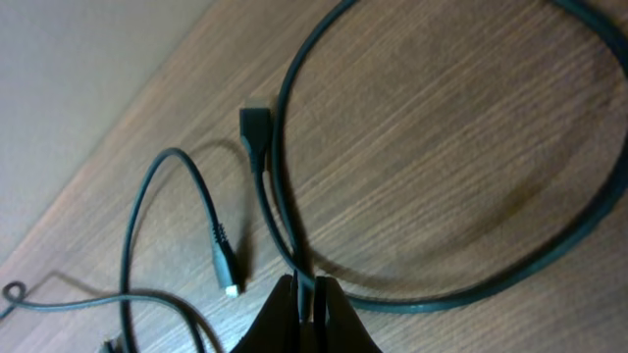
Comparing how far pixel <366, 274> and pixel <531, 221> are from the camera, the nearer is pixel <531, 221>.
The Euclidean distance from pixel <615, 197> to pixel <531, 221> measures 2.7 centimeters.
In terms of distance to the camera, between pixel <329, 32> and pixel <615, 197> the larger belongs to pixel <329, 32>.
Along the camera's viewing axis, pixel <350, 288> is 16.0 centimeters out.
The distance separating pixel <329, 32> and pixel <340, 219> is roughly 12.5 centimeters.
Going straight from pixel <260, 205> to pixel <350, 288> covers 7.9 centimeters.
